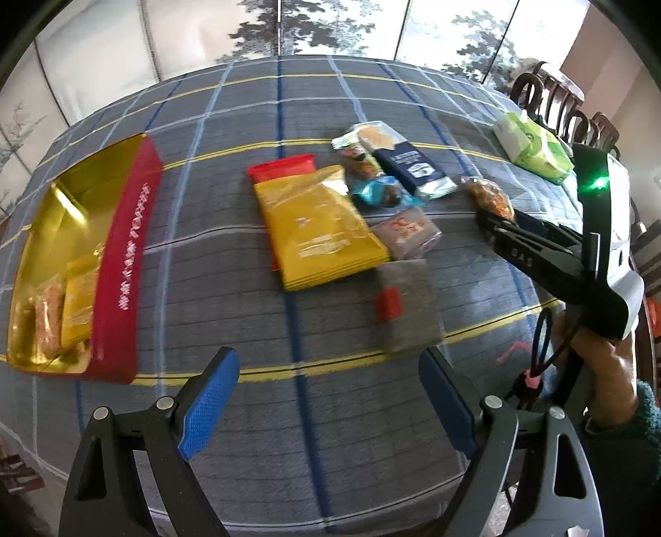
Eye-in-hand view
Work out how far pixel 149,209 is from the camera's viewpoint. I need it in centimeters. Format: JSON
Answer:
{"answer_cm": 19.0}
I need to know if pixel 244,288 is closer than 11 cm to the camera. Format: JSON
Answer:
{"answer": false}
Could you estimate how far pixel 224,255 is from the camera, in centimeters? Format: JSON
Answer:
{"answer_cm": 18.2}
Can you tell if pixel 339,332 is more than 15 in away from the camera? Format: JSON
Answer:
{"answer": false}
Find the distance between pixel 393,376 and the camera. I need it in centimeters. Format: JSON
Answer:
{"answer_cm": 15.8}
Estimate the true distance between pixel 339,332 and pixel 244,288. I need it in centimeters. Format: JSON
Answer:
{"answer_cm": 7.3}
